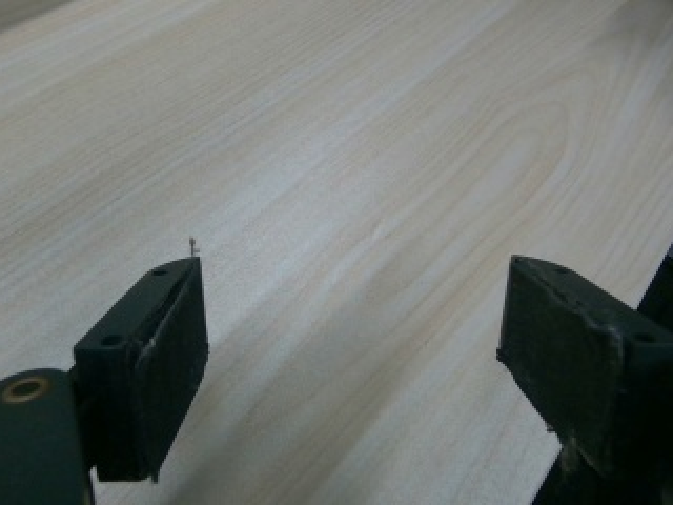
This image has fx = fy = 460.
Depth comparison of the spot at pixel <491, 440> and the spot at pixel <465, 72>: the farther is the spot at pixel <465, 72>.
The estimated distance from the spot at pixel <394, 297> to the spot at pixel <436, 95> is 3.5 inches.
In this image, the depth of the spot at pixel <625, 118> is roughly 7.8 inches.
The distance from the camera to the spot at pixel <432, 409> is 4.9 inches.
